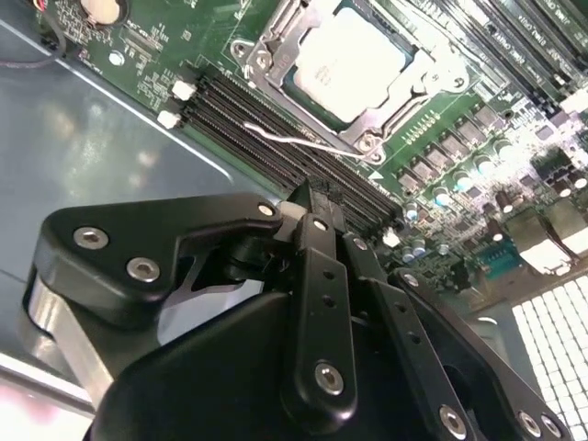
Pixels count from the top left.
the surface at (65, 64) depth estimate: 20 centimetres
camera distance the surface at (514, 182) minus the surface at (521, 102): 3 centimetres
the surface at (57, 156) vs the surface at (410, 336) closest: the surface at (410, 336)
3D dist the surface at (514, 182) to the surface at (57, 156): 24 centimetres
nearer the camera, the surface at (271, 286) or the surface at (494, 202): the surface at (271, 286)
